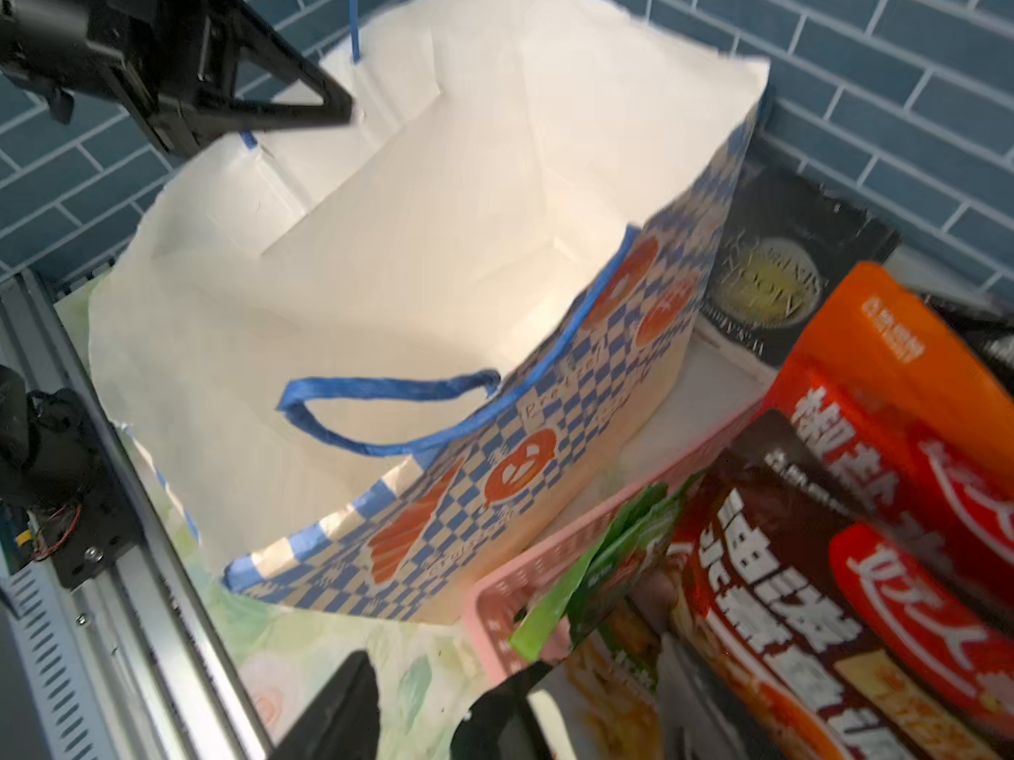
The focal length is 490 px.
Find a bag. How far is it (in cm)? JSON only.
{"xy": [362, 259], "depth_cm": 31.9}
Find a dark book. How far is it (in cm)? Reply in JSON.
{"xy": [794, 241], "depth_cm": 50.7}
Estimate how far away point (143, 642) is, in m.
0.41
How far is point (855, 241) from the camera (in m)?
0.50
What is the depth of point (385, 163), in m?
0.29
